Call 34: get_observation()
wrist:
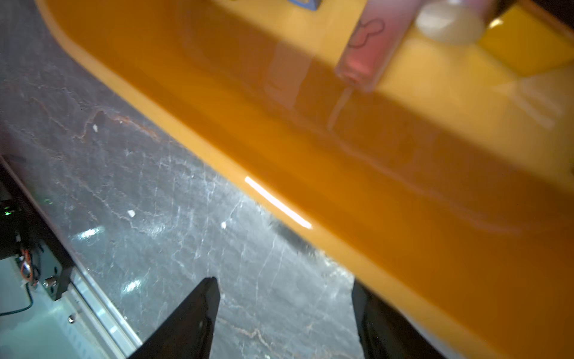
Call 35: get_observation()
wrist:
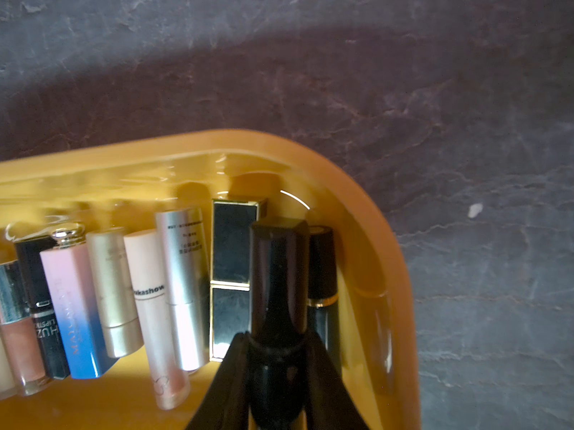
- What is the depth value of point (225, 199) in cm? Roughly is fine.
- 11 cm.
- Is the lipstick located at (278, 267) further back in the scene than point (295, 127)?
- No.
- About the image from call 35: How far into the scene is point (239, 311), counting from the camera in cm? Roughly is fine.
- 12 cm.
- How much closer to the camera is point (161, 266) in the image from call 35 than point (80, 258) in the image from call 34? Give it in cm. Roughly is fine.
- 11 cm.
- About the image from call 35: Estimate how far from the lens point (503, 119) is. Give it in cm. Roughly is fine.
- 12 cm.
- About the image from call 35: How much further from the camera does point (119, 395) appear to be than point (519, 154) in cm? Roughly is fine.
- 4 cm.
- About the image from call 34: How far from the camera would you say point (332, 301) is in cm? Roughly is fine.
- 12 cm.
